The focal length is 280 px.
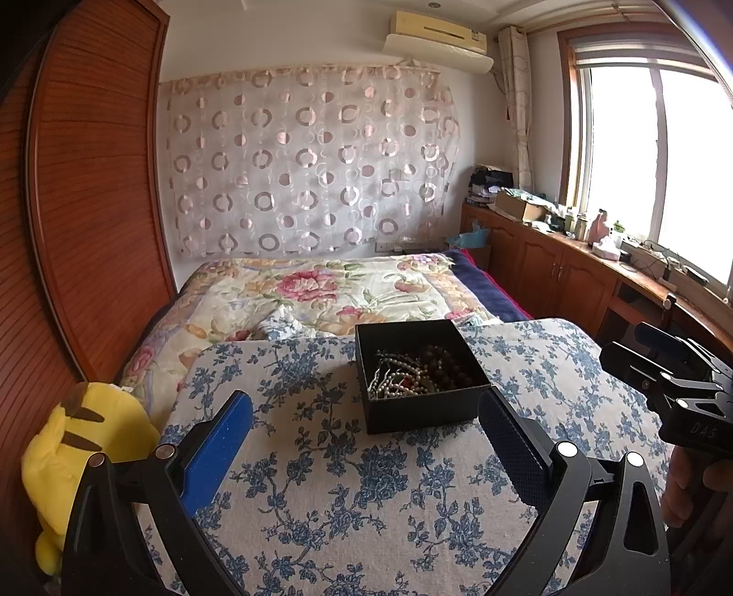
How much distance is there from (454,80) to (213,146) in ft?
6.36

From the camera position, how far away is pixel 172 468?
0.06m

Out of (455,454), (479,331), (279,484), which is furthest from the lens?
(479,331)

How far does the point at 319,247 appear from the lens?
7.017 ft

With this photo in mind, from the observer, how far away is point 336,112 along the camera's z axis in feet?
5.39

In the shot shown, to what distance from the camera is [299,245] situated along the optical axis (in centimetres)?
209.3

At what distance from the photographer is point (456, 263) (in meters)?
1.46

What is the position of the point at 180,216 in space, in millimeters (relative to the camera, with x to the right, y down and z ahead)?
(-1423, -735, 1735)

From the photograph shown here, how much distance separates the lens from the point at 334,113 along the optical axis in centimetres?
164.0

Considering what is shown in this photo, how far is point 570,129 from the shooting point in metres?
1.25

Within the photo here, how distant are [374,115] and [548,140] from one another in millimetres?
1327

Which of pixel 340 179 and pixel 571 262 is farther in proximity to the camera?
pixel 340 179

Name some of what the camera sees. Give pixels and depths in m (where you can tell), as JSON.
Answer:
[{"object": "floral quilt", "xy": [320, 294], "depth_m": 1.148}, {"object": "blue-flowered cloth", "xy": [320, 482], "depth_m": 0.223}, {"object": "black open box", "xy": [419, 408], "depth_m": 0.257}, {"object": "wooden wardrobe", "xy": [91, 206]}, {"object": "yellow plush toy", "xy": [78, 459]}, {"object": "wooden cabinet", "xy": [572, 266], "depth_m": 1.197}]

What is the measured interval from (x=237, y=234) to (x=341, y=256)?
84.1cm

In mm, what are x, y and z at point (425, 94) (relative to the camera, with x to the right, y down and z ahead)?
(459, -1664, 1653)

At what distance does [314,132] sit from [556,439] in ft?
6.92

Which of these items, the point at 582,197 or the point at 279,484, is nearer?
the point at 279,484

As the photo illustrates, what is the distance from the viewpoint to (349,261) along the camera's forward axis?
1.46 meters
